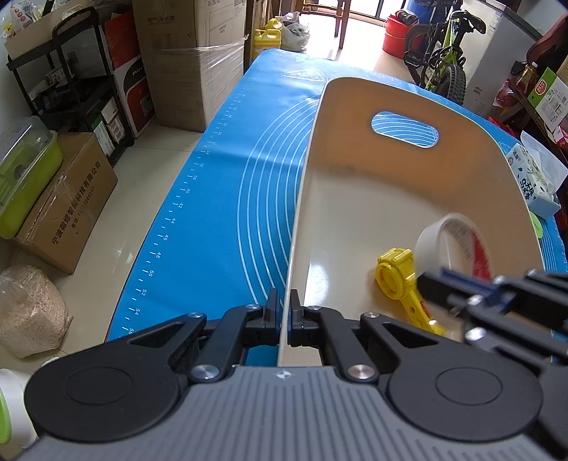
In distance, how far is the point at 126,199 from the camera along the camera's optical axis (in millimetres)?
773

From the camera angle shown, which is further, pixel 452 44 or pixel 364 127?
pixel 452 44

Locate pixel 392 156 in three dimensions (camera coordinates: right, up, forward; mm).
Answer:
(124, 86, 277)

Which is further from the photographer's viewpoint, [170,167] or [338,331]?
[170,167]

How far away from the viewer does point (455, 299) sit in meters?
0.117

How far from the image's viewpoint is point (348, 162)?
29.2 centimetres

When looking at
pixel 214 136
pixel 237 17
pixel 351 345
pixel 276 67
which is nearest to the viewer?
pixel 351 345

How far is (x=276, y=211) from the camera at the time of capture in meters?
0.268

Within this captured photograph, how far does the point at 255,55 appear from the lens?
1.129 m

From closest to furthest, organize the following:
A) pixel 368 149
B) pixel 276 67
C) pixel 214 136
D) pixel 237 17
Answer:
1. pixel 368 149
2. pixel 214 136
3. pixel 276 67
4. pixel 237 17

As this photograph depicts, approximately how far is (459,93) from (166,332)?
74.6 centimetres

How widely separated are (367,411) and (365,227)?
23.7 centimetres

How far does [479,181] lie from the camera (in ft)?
0.751

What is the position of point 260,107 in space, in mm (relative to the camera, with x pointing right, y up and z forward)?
(-33, 181, 354)

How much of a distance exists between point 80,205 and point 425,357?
0.867 metres

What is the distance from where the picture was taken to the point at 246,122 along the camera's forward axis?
33.5 centimetres

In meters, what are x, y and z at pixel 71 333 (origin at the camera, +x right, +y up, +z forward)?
(-0.613, -0.293, 0.539)

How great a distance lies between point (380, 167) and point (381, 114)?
0.152m

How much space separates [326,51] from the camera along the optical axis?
4.786 feet

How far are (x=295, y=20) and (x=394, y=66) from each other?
2.562 feet

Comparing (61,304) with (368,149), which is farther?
(61,304)

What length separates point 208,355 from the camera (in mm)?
63

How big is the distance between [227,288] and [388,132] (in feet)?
1.038
